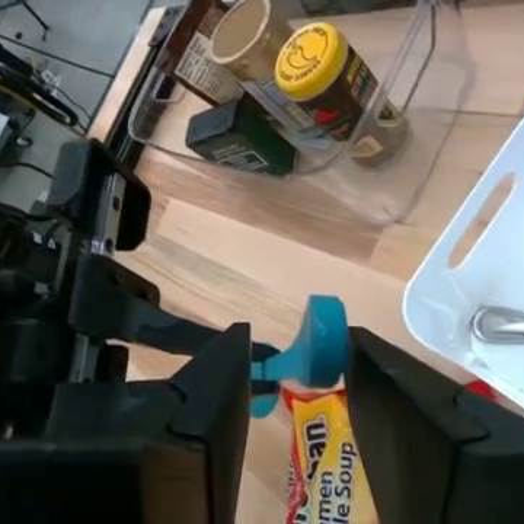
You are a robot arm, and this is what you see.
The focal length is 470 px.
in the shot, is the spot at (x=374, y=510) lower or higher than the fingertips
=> Lower
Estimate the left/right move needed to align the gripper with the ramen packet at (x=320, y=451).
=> Right 25 millimetres
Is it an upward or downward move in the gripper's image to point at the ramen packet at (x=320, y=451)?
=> Down
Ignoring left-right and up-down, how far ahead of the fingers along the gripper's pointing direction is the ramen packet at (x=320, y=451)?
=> 109 millimetres
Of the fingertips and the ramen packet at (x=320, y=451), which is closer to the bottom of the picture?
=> The ramen packet at (x=320, y=451)
